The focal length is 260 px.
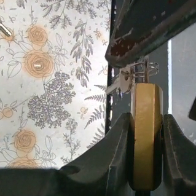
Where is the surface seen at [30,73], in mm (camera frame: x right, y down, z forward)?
(-89, -34, 386)

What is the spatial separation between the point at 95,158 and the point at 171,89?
1.400 ft

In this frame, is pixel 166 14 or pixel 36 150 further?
pixel 36 150

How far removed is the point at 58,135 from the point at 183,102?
9.80 inches

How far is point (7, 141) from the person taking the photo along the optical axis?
1.191ft

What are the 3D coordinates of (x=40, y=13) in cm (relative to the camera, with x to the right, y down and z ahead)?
(-8.2, -12.4, 40.2)

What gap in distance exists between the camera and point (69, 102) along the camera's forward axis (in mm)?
404

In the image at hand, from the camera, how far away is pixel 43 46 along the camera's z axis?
0.398m

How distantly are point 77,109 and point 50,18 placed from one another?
0.142 meters

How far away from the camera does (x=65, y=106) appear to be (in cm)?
40.1

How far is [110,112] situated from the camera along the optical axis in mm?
430

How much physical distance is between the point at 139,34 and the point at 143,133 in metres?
0.041

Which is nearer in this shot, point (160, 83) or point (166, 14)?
point (166, 14)

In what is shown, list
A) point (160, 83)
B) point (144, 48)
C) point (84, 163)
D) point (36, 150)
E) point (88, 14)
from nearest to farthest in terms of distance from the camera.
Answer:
point (84, 163), point (144, 48), point (36, 150), point (88, 14), point (160, 83)

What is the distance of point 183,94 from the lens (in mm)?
501

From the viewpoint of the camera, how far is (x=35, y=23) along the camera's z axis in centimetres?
39.8

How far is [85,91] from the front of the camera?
41.7cm
